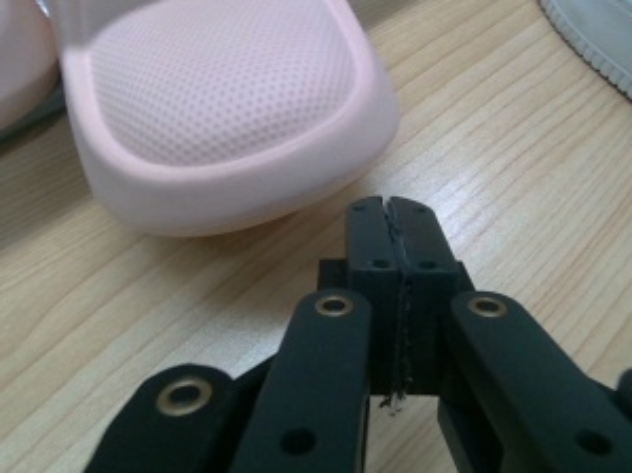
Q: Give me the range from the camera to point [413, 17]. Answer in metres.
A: 0.203 m.
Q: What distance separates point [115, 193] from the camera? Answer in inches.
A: 4.4 in from the camera.
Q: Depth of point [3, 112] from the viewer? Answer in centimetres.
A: About 15.1 cm.
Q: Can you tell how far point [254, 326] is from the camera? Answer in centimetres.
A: Looks like 13.5 cm.
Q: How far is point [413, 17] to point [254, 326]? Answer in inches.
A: That's roughly 6.0 in.
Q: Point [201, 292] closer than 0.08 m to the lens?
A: no
